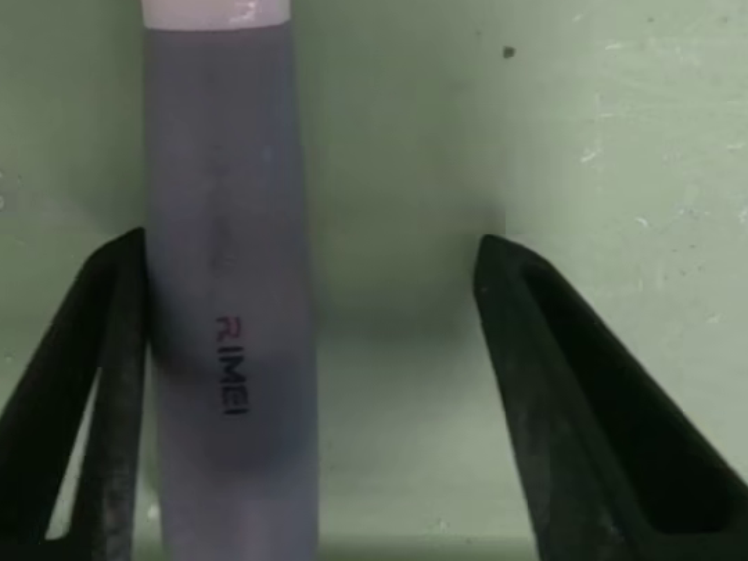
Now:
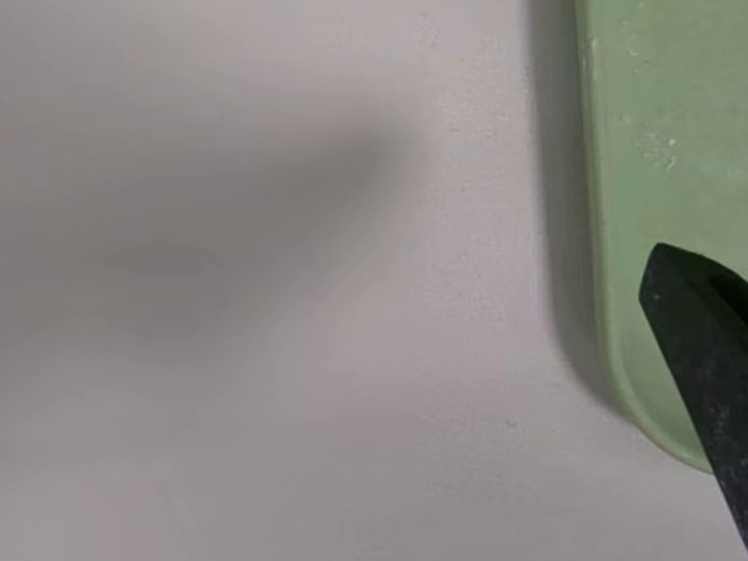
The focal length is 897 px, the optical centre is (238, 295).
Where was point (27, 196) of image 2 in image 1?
out of view
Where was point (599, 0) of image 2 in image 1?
out of view
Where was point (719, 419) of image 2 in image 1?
on the gripper
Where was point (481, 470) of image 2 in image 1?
out of view
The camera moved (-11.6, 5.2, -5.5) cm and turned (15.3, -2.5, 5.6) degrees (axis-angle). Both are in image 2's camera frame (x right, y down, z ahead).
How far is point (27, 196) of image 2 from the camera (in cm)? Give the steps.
Match in image 1: out of view, so can't triangulate
Depth ≈ 19.7 cm
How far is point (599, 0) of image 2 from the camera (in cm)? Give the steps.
Match in image 1: out of view, so can't triangulate
Depth ≈ 17.7 cm
